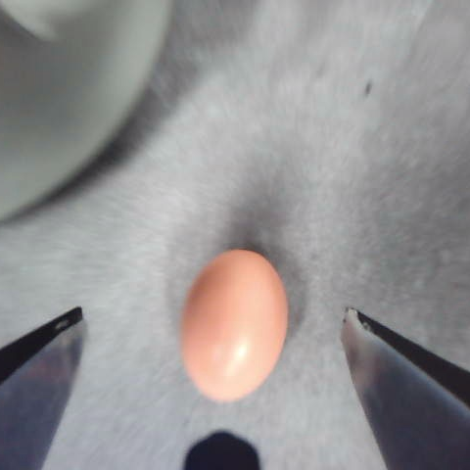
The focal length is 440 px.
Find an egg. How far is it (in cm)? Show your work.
Pixel: (234, 317)
Endpoints: (234, 250), (234, 399)
Size in pixels = 399 - 250 = 149 px
Physical size ≈ 5.7 cm
Distance from the camera = focal length · physical size / size in pixels = 440 · 5.7 / 149 = 16.8 cm
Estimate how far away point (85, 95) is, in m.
0.165
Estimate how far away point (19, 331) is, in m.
0.216
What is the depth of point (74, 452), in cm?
20.5
